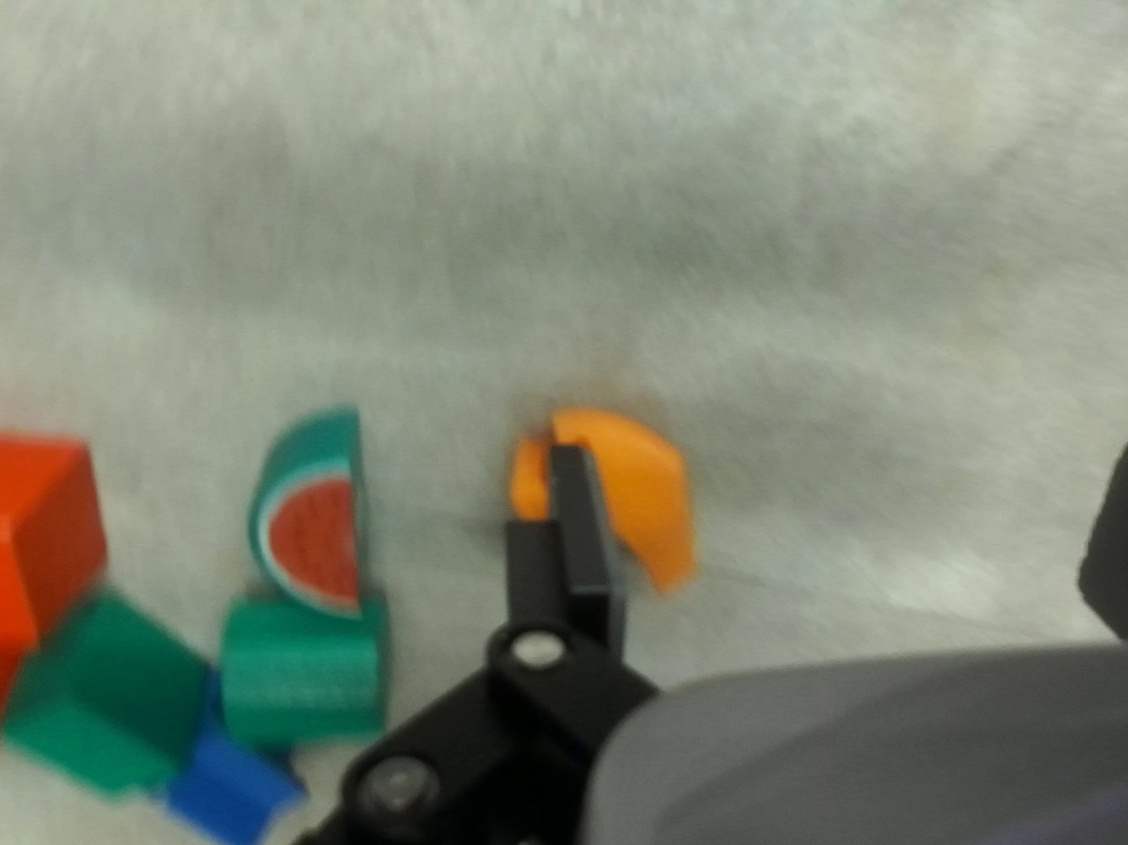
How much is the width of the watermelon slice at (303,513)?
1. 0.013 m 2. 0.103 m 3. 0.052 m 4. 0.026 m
4.
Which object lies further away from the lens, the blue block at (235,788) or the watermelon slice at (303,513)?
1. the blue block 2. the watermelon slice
1.
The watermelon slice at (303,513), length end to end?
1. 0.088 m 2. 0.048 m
2.
